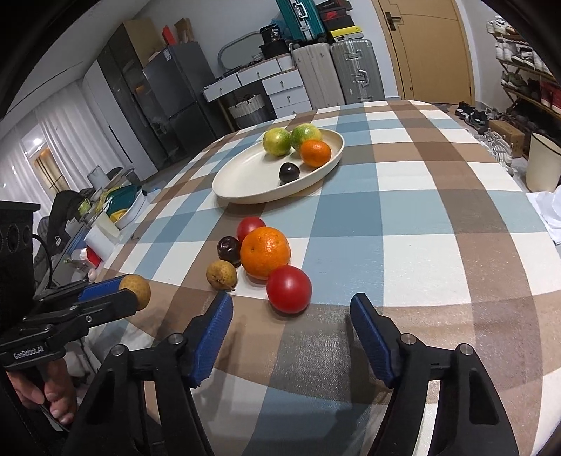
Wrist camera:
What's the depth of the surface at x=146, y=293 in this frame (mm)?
About 131mm.
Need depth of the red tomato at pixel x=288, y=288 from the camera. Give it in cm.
About 13.8cm.
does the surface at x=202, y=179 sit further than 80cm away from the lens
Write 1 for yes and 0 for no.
0
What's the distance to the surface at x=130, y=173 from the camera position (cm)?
About 153.6cm.
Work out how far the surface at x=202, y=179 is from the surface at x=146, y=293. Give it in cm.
About 33.9cm.
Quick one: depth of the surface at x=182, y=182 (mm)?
About 463mm.
